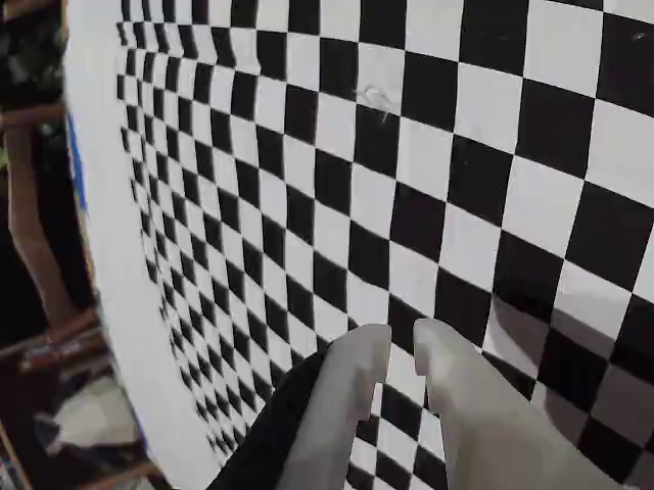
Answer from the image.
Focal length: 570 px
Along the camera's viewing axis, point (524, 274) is 5.6 inches out.
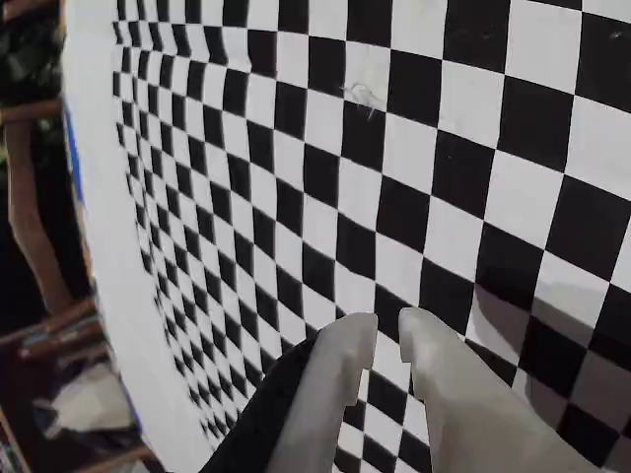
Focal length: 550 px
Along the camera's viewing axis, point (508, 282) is 5.6 inches out.
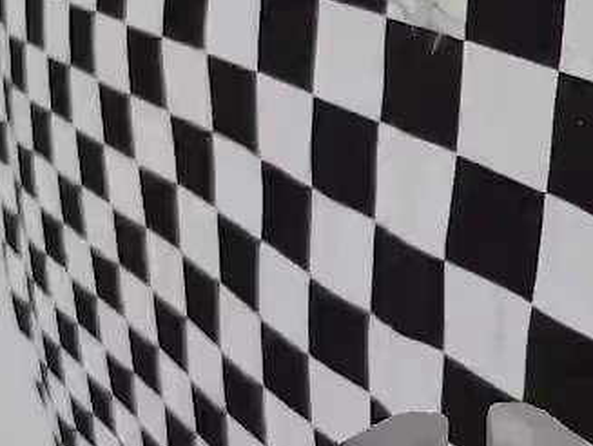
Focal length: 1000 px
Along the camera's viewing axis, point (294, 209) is 8.3 inches out.
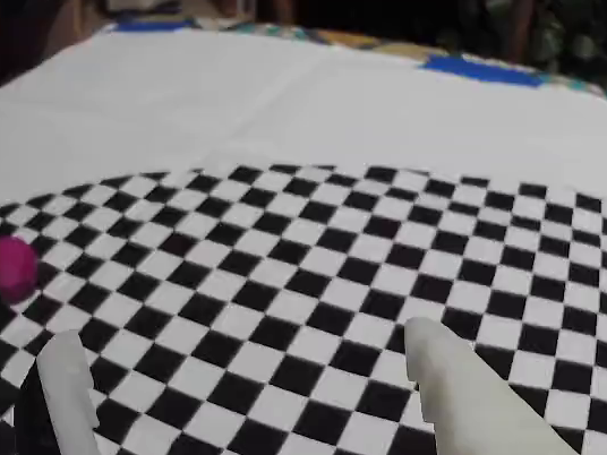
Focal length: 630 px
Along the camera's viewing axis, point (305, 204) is 14.9 inches out.
